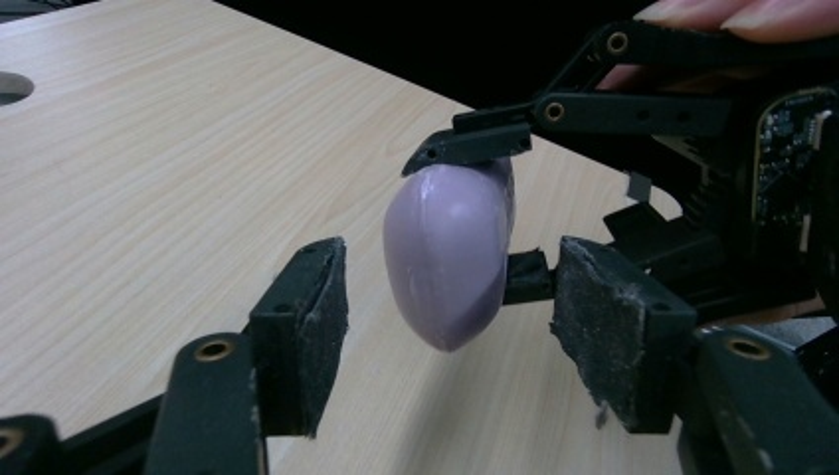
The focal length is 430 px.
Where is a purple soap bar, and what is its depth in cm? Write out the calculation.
Location: (450, 214)
Edges: (448, 165), (448, 351)
Apparent size = 351 - 165 = 186 px
Real size ≈ 5.3 cm
Distance from the camera = focal length · real size / apparent size = 430 · 5.3 / 186 = 12.3 cm
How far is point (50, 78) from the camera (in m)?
0.341
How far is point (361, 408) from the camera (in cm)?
21.5
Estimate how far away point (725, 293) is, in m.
0.133
